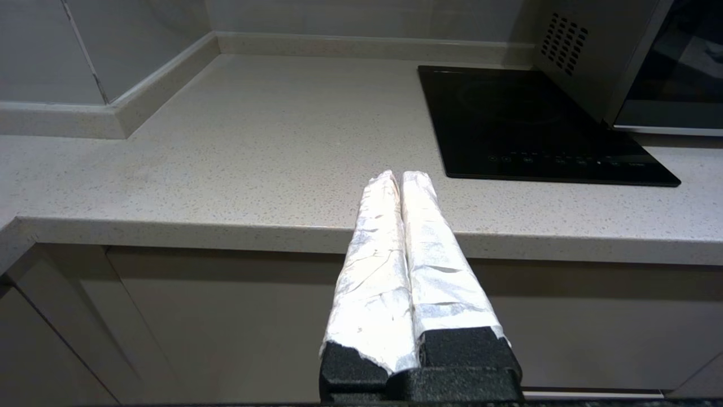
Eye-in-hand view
Question: Say whether the spot at (x=153, y=346) is located less than 57 inches from the camera that shot this.
Answer: Yes.

Question: Looking at this photo, what's the depth of the spot at (x=414, y=51) in inches?
Answer: 34.6 inches.

Question: Which is further off, the spot at (x=340, y=223) or the hob seen at (x=531, y=125)?
Answer: The hob seen at (x=531, y=125).

Question: How far is the spot at (x=344, y=233) from where the picture was taken in inches?
Answer: 16.3 inches.

Question: What's the depth of the spot at (x=583, y=106) in this frame in inches?
Answer: 24.8 inches.

Question: Quick one: depth of the spot at (x=279, y=297) in inches?
Answer: 20.8 inches.

